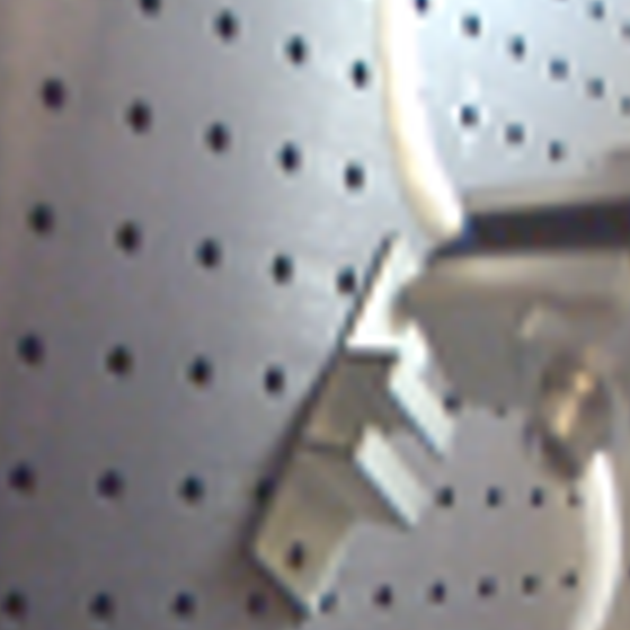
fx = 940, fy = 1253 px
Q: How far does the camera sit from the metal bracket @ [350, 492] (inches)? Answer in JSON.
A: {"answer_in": 10.7}
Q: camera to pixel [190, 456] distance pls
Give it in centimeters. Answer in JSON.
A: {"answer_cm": 25.2}
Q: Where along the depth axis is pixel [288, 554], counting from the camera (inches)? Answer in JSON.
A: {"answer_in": 10.7}
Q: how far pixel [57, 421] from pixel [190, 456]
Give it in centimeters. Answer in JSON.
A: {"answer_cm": 4.0}
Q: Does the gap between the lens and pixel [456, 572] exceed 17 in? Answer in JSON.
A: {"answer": false}
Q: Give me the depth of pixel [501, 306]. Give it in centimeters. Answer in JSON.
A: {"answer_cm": 12.1}
